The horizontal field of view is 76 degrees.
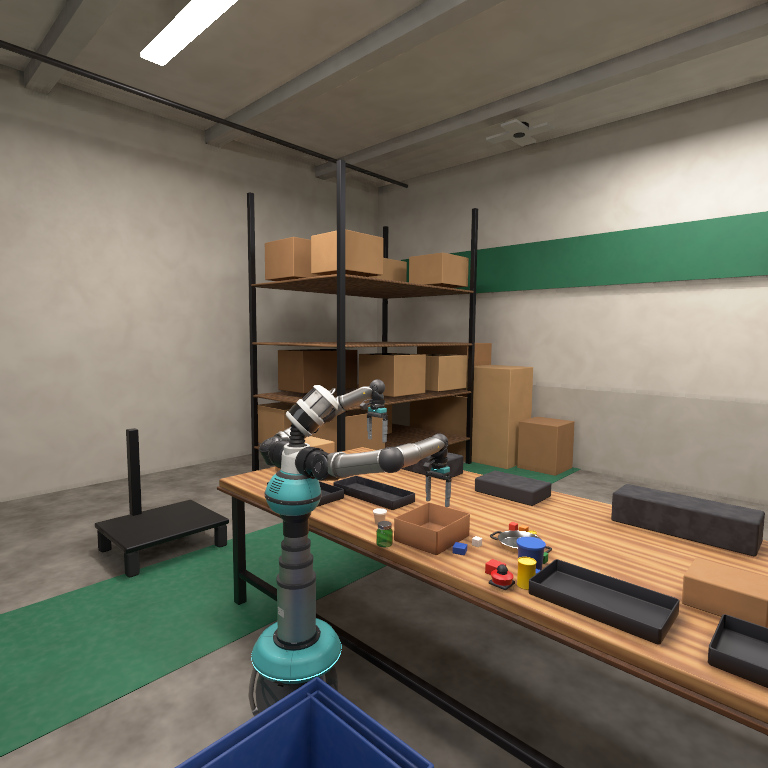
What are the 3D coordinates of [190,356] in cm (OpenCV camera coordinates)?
(-238.2, -33.8, 599.4)

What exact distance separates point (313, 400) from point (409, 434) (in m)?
4.574

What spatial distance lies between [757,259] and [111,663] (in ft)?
19.880

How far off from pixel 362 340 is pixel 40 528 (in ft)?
16.840

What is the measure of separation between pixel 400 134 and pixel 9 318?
15.407 ft

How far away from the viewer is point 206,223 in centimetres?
601.8

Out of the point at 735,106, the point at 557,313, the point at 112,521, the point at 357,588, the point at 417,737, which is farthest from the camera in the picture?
the point at 557,313

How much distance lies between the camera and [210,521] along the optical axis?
3.709 m

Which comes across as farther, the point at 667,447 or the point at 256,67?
the point at 667,447

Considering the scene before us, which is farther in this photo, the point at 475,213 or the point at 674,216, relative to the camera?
the point at 475,213

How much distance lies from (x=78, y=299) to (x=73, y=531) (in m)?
2.422

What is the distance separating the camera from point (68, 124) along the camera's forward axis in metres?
4.899

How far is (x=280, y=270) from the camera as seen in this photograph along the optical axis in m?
5.366

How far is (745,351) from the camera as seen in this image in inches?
192.29

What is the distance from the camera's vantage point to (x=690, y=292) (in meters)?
5.173

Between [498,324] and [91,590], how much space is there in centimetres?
546.4

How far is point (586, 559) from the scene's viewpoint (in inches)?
74.54

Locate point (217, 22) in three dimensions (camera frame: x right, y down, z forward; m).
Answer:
(-1.321, -2.867, 3.862)

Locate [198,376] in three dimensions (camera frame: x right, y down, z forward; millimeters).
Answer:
(-2319, -94, 6088)

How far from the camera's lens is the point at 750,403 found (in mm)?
4860

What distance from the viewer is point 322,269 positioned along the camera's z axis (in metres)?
4.844

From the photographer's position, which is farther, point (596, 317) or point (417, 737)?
point (596, 317)

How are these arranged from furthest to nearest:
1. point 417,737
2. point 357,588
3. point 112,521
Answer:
point 112,521 > point 357,588 > point 417,737
